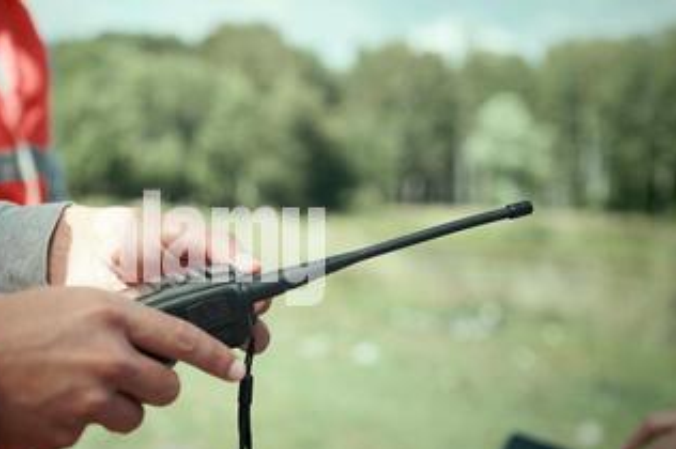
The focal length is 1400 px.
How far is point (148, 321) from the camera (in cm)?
71.3
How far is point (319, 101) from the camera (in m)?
1.10
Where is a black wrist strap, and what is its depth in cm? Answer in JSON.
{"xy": [244, 437], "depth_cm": 83.1}
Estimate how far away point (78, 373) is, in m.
0.70
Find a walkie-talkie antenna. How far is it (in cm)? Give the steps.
Location: (371, 251)
Endpoints: (247, 291), (531, 204)
Size in the image = √((531 − 247)² + (291 − 204)²) = 297 px
Real size ≈ 16.4 cm
Depth = focal length × real size ÷ size in the image = 1400 × 16.4 ÷ 297 = 77.3 cm
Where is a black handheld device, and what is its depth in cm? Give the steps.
Location: (242, 291)
Endpoints: (225, 343), (525, 202)
Size in the image = √((525 − 225)² + (343 − 202)²) = 331 px
Real size ≈ 18.1 cm
Depth = focal length × real size ÷ size in the image = 1400 × 18.1 ÷ 331 = 76.6 cm
